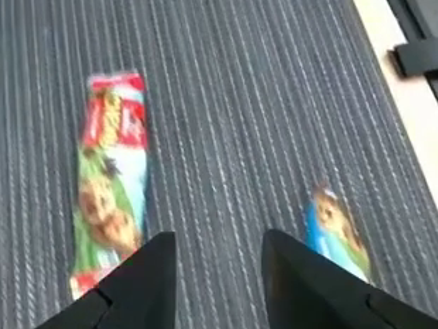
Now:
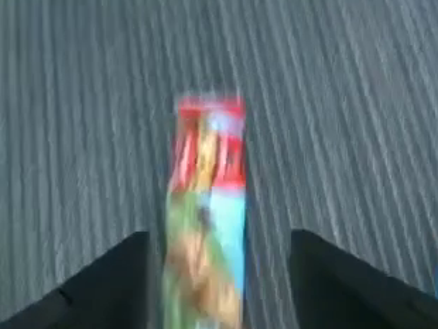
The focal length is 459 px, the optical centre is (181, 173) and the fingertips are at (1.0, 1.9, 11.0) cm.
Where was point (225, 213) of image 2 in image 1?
[130, 165]
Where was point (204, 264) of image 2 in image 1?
[109, 204]
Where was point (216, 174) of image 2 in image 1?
[122, 132]
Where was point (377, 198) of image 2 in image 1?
[258, 150]
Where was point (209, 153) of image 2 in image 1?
[116, 115]
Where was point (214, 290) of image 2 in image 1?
[117, 224]
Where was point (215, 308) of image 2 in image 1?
[117, 237]
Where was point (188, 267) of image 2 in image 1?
[96, 206]
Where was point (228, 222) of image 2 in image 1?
[132, 172]
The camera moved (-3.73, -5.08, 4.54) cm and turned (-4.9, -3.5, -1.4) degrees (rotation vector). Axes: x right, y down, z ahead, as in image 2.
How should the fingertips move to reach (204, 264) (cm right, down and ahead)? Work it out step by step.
Same point in image 1: (109, 204)
Lens distortion: small
Corrected for the turn = (109, 204) rotated by (4.9, 3.5, 1.4) degrees = (137, 163)
Shift in y = 163 - 264 = -101 px
Pixels from centre = 163 - 173 = -10 px
Depth = (focal length × move down - pixels from centre × move ahead) / shift = (459 × (-5.08) - (-10) × 4.54) / (-101) = (-2331.72 - (-45.4)) / (-101) = -2286.32 / (-101) = 22.6 cm
Right of the camera = (x - centre x) × depth / focal length = (204 - 181) × 22.6 / 459 = 1.1 cm
Down from the camera = (y - centre y) × depth / focal length = (264 - 173) × 22.6 / 459 = 4.5 cm
Offset = (right, down, depth) - fingertips = (1.1, 4.5, 22.6) - (1.0, 1.9, 11.0) = (0.1, 2.6, 11.6) cm
Would the fingertips close on that exact spot? no
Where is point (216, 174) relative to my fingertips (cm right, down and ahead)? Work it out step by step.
Same point in image 1: (122, 132)
Lens distortion: small
Corrected for the turn = (122, 132) rotated by (4.9, 3.5, 1.4) degrees = (151, 91)
Shift in y = 91 - 174 = -83 px
Pixels from centre = 91 - 173 = -82 px
Depth = (focal length × move down - pixels from centre × move ahead) / shift = (459 × (-5.08) - (-82) × 4.54) / (-83) = (-2331.72 - (-372.28)) / (-83) = -1959.44 / (-83) = 23.6 cm
Right of the camera = (x - centre x) × depth / focal length = (216 - 181) × 23.6 / 459 = 1.8 cm
Down from the camera = (y - centre y) × depth / focal length = (174 - 173) × 23.6 / 459 = 0.1 cm
Offset = (right, down, depth) - fingertips = (1.8, 0.1, 23.6) - (1.0, 1.9, 11.0) = (0.8, -1.8, 12.6) cm
Would the fingertips close on that exact spot? no
